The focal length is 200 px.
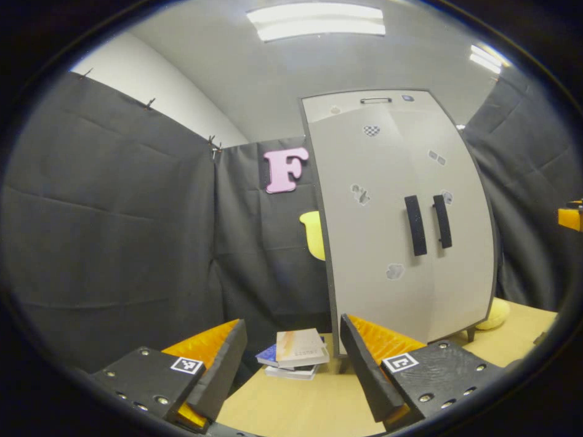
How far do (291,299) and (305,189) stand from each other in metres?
0.720

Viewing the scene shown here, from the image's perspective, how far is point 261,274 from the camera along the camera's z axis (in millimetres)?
1045

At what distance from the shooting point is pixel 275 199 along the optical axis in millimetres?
1159

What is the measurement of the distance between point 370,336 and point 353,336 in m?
0.011

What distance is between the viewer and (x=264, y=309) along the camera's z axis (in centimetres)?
99.0

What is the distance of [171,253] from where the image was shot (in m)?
0.790

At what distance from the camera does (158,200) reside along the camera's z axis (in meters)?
0.785

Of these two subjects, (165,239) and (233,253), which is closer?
(165,239)

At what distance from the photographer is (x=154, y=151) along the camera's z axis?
0.781 metres

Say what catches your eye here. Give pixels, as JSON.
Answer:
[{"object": "tall grey cabinet", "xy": [386, 242]}, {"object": "table", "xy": [311, 402]}]

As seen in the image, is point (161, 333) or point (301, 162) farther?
point (301, 162)

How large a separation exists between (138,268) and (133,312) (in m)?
0.211

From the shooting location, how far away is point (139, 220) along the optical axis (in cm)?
65.5

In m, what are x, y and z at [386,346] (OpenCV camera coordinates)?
(0.055, 0.083, 0.081)

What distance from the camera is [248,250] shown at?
3.567 feet

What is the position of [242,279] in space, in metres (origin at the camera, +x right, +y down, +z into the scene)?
(-0.275, 0.395, 1.045)

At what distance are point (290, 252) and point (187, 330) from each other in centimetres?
73.0

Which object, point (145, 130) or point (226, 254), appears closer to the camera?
point (145, 130)
